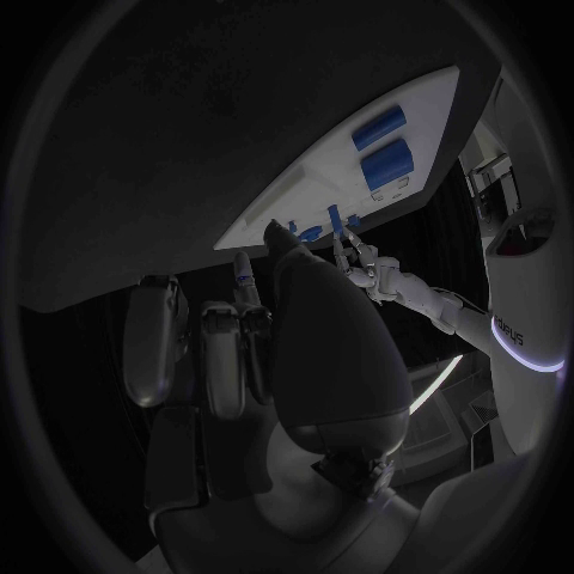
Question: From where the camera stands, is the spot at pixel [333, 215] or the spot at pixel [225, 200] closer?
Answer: the spot at pixel [225, 200]

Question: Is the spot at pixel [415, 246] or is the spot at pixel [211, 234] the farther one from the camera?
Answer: the spot at pixel [415, 246]

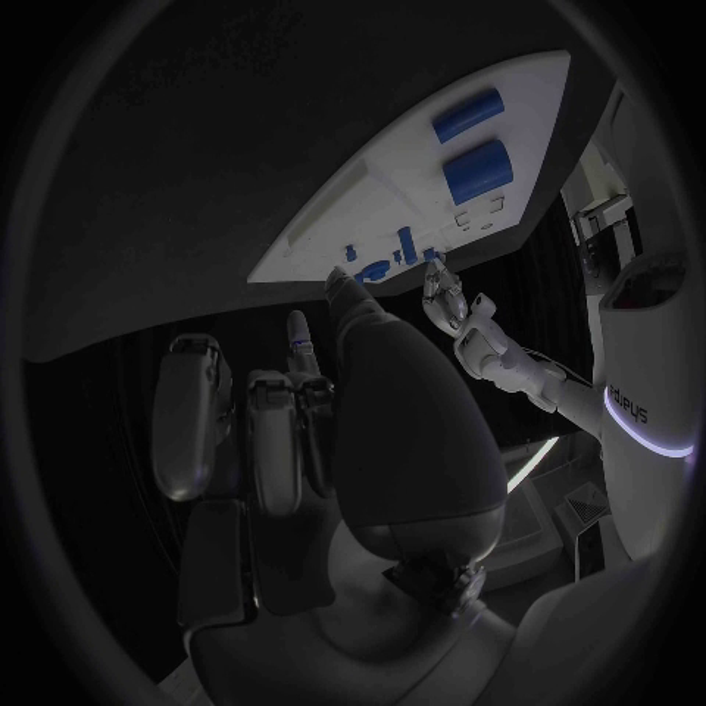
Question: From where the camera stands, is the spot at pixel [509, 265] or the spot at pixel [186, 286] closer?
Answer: the spot at pixel [186, 286]

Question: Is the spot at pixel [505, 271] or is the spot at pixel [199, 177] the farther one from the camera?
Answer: the spot at pixel [505, 271]

